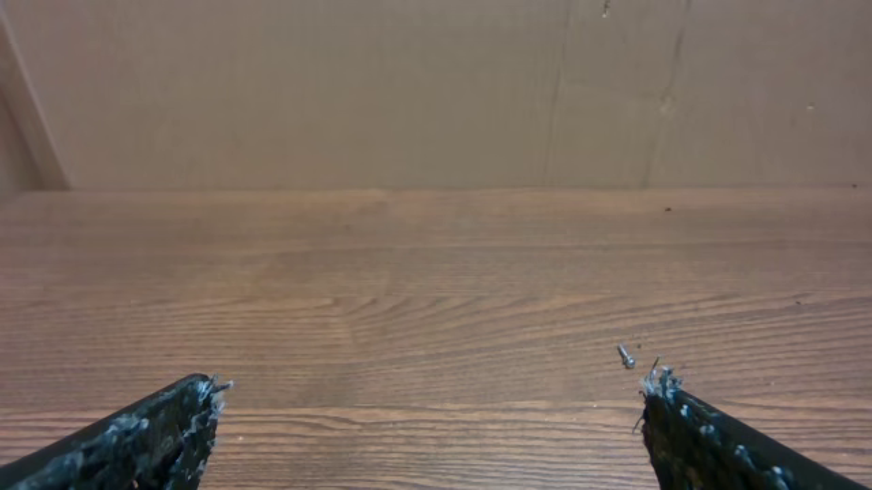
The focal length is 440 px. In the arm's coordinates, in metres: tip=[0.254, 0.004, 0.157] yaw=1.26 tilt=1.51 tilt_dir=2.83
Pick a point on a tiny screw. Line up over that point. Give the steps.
Tiny screw: pixel (628, 360)
Spot straight below the gripper: below the picture
Error right in the picture ≈ 0.148 m
Error up in the picture ≈ 0.183 m
Picture right, in the arm's axes = (cos(yaw), sin(yaw)) = (cos(1.26), sin(1.26)) = (0.306, 0.952)
Picture up, in the arm's axes = (-sin(yaw), cos(yaw)) = (-0.952, 0.306)
Move = error right × picture right + error up × picture up = 0.148 × (0.306, 0.952) + 0.183 × (-0.952, 0.306) = (-0.129, 0.197) m
Target = tip + move = (0.254, 0.004) + (-0.129, 0.197) = (0.125, 0.201) m
Length of the move = √((-0.129)² + 0.197²) = 0.235 m
Already lined up (within 0.02 m)? 0.235 ≥ 0.02, so no
